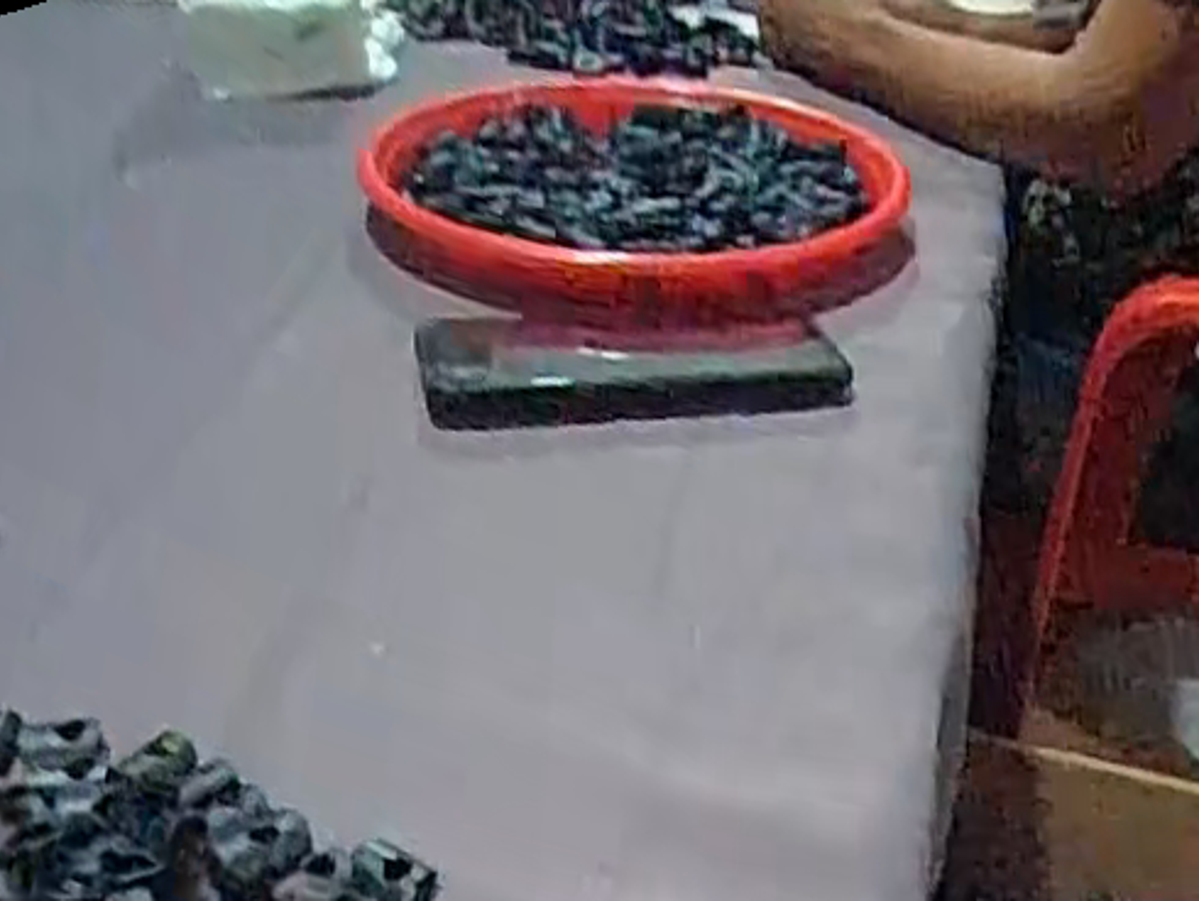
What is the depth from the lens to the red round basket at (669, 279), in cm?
73.9
